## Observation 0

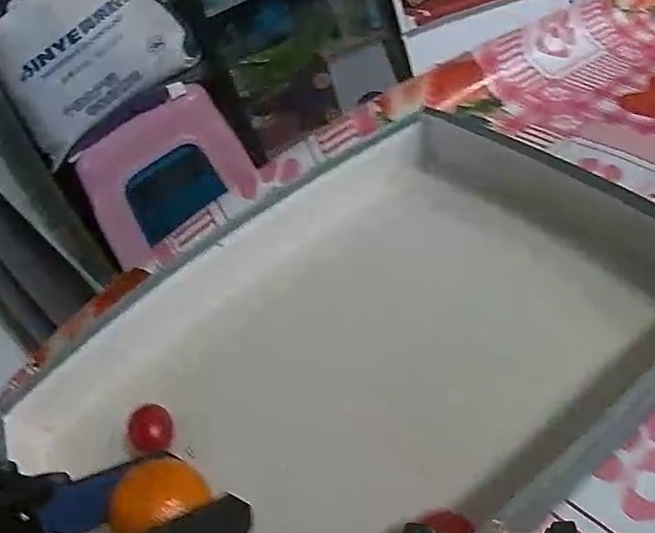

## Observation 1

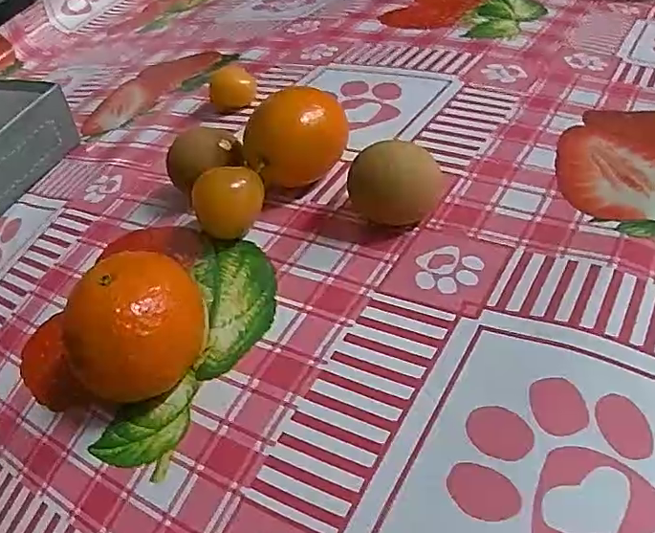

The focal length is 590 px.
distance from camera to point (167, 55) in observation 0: 104.0 cm
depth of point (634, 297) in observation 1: 13.9 cm
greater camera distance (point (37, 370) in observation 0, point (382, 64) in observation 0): point (382, 64) in observation 0
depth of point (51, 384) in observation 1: 16.7 cm
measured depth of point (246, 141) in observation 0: 150.2 cm
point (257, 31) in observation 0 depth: 140.3 cm
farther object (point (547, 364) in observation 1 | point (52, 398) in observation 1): point (52, 398) in observation 1
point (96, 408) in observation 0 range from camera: 29.0 cm
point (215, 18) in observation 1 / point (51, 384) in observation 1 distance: 29.3 cm
